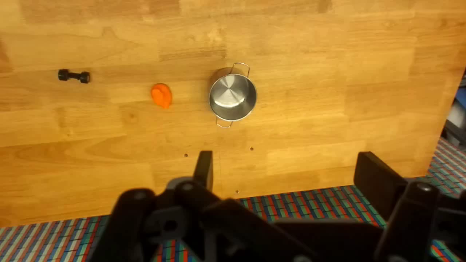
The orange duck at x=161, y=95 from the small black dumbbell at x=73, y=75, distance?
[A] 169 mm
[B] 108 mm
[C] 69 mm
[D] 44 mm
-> A
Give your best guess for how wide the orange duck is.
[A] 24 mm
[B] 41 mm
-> B
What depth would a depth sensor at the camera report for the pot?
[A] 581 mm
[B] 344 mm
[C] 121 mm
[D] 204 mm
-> A
